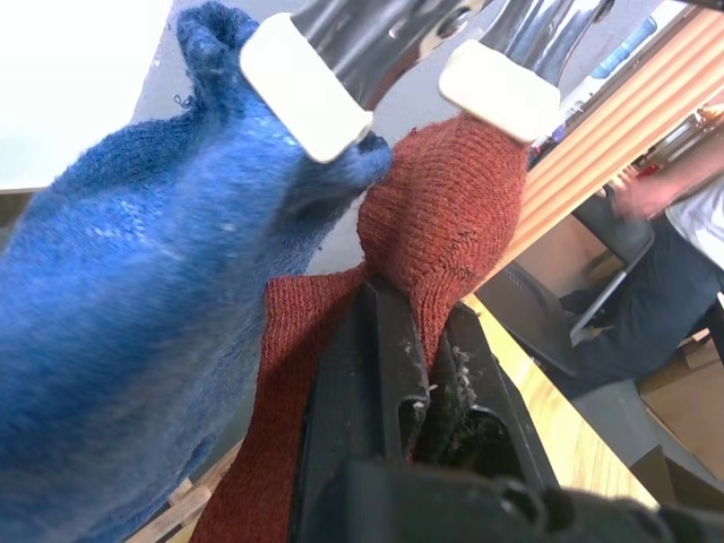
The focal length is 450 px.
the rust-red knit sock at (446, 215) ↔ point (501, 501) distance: 0.044 m
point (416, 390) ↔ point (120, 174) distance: 0.070 m
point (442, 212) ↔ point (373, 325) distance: 0.023 m
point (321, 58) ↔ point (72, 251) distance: 0.058 m
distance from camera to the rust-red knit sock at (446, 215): 0.075 m
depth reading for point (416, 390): 0.062 m
